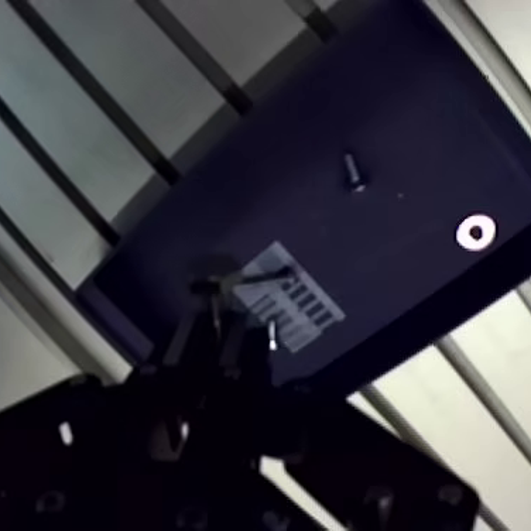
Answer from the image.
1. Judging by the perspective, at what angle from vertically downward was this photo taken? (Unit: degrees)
about 27 degrees
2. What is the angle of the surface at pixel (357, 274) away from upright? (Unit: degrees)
about 89 degrees
